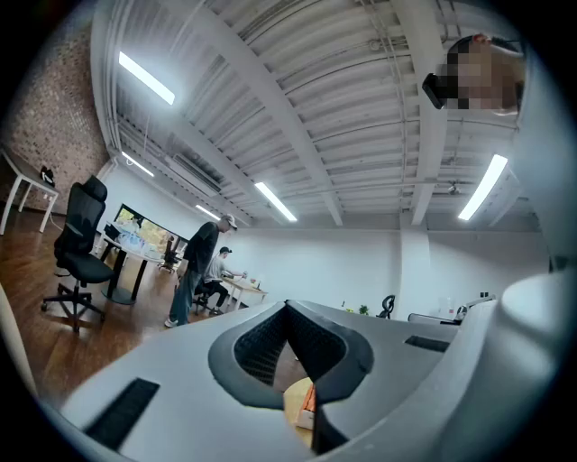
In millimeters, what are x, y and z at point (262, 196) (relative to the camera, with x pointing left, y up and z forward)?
(634, 874, 3338)

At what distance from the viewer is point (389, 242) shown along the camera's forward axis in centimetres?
246.6

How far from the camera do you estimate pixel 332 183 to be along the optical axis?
7.957ft

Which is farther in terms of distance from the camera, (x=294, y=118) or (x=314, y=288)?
(x=314, y=288)

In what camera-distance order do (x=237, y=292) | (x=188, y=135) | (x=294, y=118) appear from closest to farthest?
1. (x=294, y=118)
2. (x=188, y=135)
3. (x=237, y=292)

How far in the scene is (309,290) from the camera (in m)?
3.00

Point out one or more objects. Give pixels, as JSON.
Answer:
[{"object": "orange box", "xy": [311, 403]}]

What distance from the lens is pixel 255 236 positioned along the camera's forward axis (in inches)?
188.42

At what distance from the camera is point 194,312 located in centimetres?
194.3

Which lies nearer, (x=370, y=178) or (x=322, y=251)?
(x=370, y=178)

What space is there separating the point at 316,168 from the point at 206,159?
2052 mm

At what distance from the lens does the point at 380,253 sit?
2.50 m

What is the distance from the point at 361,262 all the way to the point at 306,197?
1.86 meters

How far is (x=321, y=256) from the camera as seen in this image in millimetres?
3195

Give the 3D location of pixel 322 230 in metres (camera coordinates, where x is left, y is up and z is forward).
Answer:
(-0.883, 0.014, 3.477)

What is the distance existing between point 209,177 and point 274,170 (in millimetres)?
1830

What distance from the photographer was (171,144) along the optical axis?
91.38 inches

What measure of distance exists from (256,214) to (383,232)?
12.786 ft
